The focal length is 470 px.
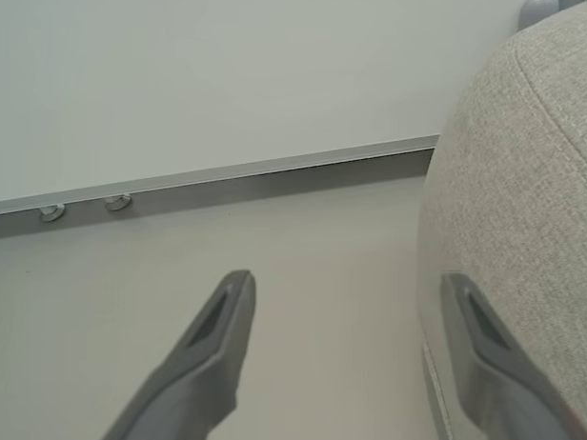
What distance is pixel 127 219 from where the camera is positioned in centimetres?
69.0

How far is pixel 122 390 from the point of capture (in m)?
0.495

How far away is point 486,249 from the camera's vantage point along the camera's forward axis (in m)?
0.198

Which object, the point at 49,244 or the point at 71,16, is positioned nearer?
the point at 71,16

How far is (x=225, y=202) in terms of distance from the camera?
0.677 m

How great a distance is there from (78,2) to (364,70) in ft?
0.954

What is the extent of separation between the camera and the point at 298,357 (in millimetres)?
481

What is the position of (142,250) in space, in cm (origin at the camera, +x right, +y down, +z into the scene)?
(-20.0, 4.2, 64.0)

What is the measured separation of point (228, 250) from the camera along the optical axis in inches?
24.00

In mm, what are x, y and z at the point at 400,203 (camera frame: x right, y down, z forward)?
(141, -21, 608)

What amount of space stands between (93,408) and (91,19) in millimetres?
392

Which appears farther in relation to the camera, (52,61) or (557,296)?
(52,61)

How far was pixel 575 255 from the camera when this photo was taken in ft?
0.500

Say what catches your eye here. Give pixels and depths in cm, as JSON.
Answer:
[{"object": "seat", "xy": [577, 192], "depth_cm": 16.0}]

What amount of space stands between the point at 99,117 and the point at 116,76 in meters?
0.060

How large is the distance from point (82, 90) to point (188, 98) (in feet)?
0.368

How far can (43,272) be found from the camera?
2.113ft

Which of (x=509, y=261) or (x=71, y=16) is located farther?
(x=71, y=16)
